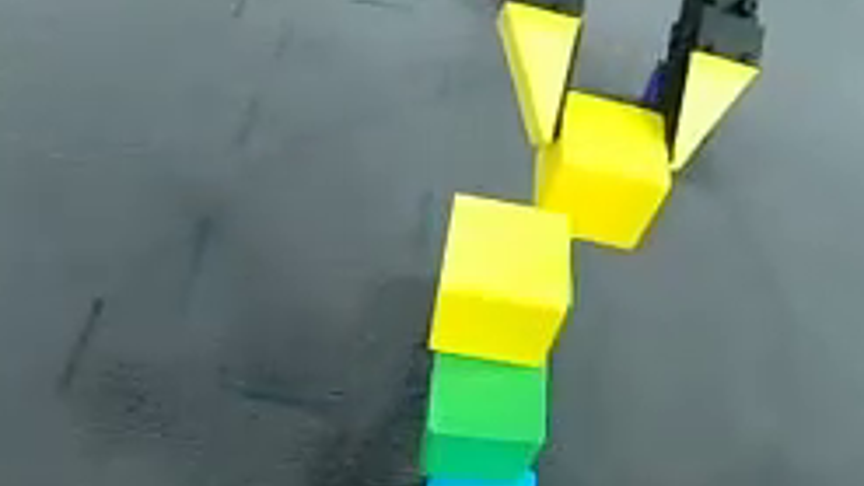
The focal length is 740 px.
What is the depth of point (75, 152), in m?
0.284
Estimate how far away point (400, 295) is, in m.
0.273
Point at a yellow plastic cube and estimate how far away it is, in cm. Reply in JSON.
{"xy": [606, 173], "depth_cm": 18.9}
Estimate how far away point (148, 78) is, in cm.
31.5
